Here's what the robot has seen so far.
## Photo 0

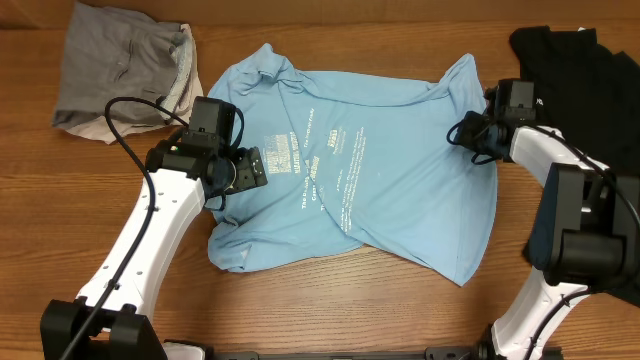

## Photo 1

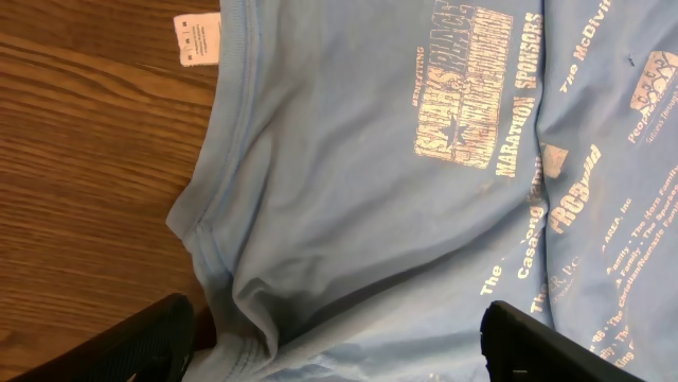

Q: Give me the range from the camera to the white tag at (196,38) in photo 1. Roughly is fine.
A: That's 185 mm.
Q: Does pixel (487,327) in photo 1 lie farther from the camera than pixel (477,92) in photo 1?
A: nope
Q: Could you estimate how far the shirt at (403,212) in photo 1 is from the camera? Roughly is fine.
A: Around 214 mm.
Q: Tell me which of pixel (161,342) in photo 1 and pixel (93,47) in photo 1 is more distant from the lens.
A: pixel (93,47) in photo 1
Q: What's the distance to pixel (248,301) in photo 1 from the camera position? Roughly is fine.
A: Estimated at 203 mm.
